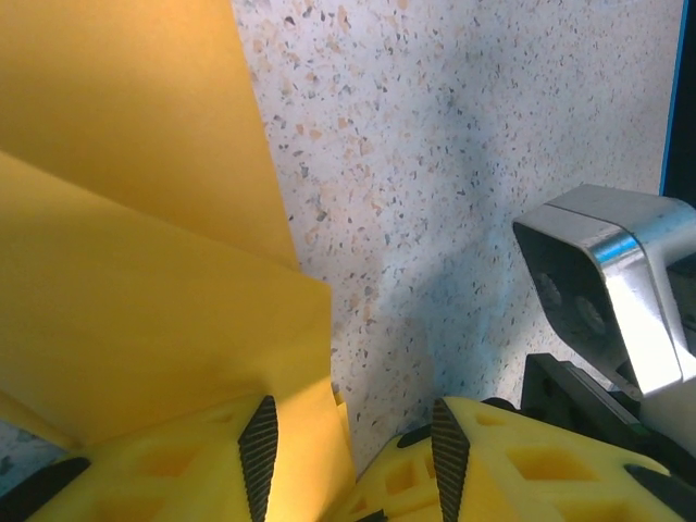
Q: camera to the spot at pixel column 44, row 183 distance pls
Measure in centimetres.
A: 6
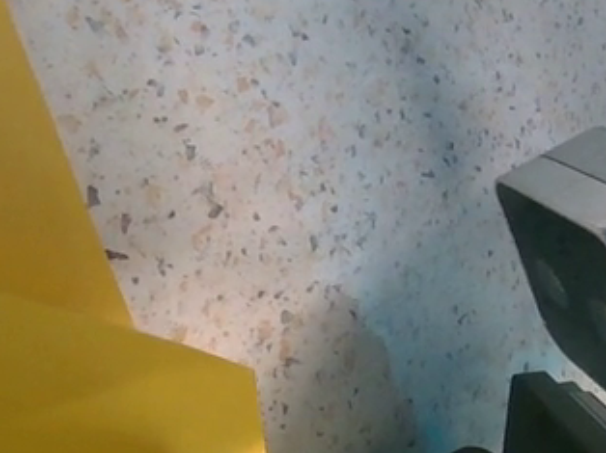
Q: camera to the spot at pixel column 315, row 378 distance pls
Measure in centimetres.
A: 16
